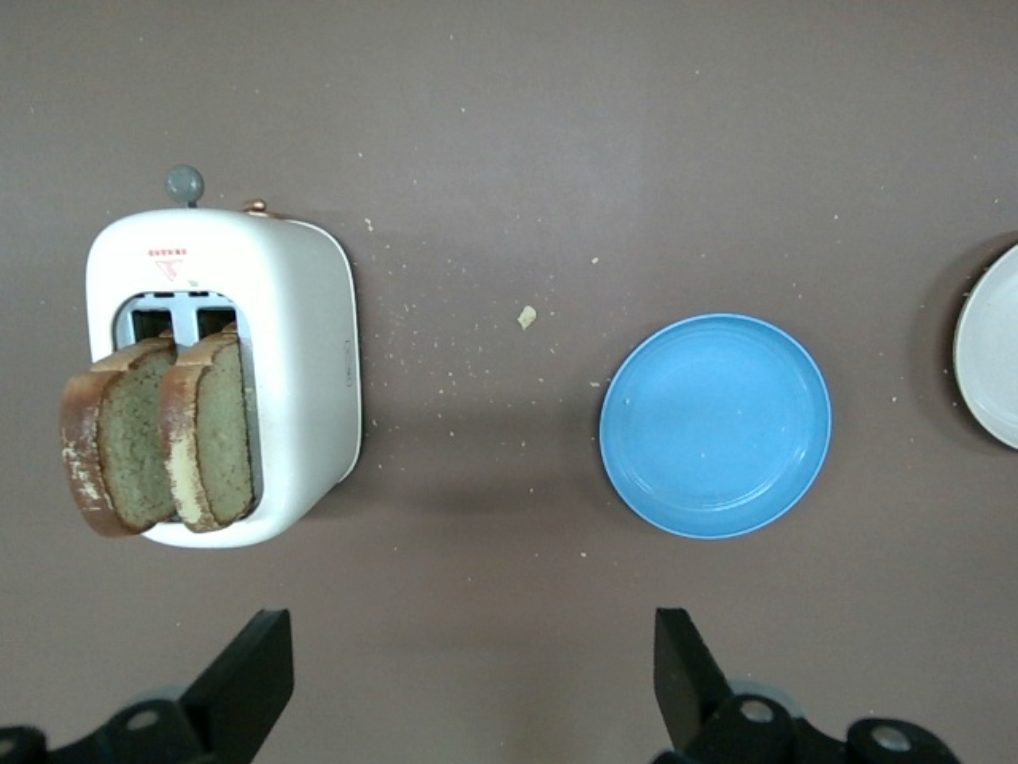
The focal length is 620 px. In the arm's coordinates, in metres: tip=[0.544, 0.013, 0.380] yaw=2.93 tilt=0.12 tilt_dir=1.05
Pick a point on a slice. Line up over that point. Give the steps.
Slice: pixel (115, 470)
Spot straight below the gripper: (518, 371)
Error right in the picture: about -0.212 m
Error up in the picture: about -0.012 m
Picture right, in the arm's axes = (cos(yaw), sin(yaw)) = (cos(2.93), sin(2.93)) = (-0.978, 0.210)
Picture up, in the arm's axes = (-sin(yaw), cos(yaw)) = (-0.210, -0.978)
Move = error right * picture right + error up * picture up = -0.212 * (-0.978, 0.210) + (-0.012) * (-0.210, -0.978) = (0.210, -0.033) m
Goal = tip + move = (0.544, 0.013) + (0.210, -0.033) = (0.754, -0.020) m
Length of the move = sqrt(0.210^2 + (-0.033)^2) = 0.213 m
Lined up before the move (within 0.02 m)? 0.213 >= 0.02, so no
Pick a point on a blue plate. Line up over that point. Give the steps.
Blue plate: pixel (716, 414)
Spot straight below the gripper: (518, 371)
Error right in the picture: about 0.173 m
Error up in the picture: about -0.040 m
Picture right, in the arm's axes = (cos(yaw), sin(yaw)) = (cos(2.93), sin(2.93)) = (-0.978, 0.210)
Picture up, in the arm's axes = (-sin(yaw), cos(yaw)) = (-0.210, -0.978)
Move = error right * picture right + error up * picture up = 0.173 * (-0.978, 0.210) + (-0.040) * (-0.210, -0.978) = (-0.161, 0.075) m
Goal = tip + move = (0.544, 0.013) + (-0.161, 0.075) = (0.383, 0.088) m
Length of the move = sqrt((-0.161)^2 + 0.075^2) = 0.178 m
Lined up before the move (within 0.02 m)? 0.178 >= 0.02, so no
